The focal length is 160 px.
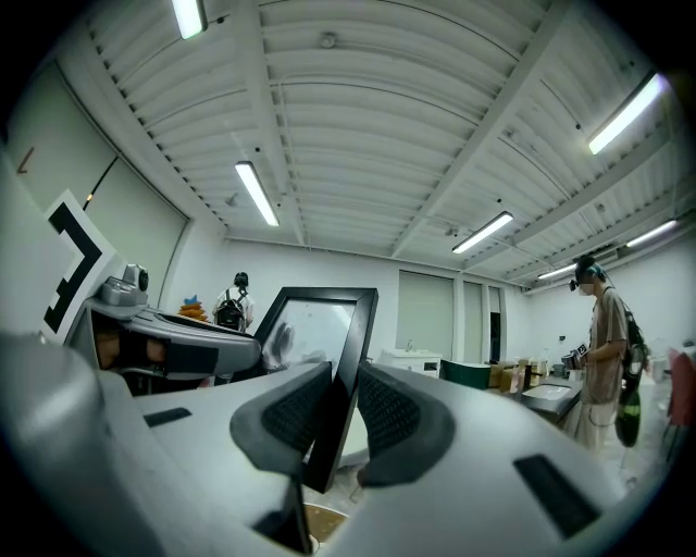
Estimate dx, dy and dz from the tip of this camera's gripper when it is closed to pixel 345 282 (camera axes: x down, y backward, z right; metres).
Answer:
(-0.080, -3.156, -0.012)

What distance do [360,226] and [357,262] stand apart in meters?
0.844

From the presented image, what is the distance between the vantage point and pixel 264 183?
75.87 inches

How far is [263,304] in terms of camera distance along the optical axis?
3.007 meters

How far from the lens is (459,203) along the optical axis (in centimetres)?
182.2

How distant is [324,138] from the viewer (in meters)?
1.298

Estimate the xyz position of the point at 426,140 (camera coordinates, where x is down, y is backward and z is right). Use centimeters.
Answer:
(-134.2, -115.8, 75.7)

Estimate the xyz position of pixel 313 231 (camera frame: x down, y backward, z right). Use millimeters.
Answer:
(-1021, -3069, -630)

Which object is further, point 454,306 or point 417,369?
point 454,306

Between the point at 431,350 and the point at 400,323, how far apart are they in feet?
3.116

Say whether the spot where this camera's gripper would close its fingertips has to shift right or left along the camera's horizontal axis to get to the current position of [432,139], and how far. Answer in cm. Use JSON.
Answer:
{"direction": "right", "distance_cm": 81.0}

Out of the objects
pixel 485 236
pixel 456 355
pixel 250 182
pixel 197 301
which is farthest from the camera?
pixel 456 355

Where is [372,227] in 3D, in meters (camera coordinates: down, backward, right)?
(-0.969, -2.742, 0.456)

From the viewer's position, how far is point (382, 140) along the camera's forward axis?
125.7 centimetres

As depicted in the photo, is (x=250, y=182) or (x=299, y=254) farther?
(x=299, y=254)

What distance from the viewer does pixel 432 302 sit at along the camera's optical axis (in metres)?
3.466

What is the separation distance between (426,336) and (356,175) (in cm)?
329.2

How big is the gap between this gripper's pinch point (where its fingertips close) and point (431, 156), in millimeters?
1995

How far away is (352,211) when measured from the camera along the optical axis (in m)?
2.399

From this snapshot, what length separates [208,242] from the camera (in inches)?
105.99

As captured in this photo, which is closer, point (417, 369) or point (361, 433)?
point (361, 433)

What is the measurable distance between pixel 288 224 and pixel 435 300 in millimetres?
3542

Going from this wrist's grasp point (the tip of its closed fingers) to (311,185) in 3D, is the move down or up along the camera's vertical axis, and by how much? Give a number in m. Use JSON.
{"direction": "up", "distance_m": 1.343}

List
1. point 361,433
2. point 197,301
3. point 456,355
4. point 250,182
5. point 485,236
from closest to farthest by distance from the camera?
point 361,433
point 250,182
point 485,236
point 197,301
point 456,355

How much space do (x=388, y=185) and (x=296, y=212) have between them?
143.2cm

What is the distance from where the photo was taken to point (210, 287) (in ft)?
9.665

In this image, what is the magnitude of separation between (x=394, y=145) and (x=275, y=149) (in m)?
1.180
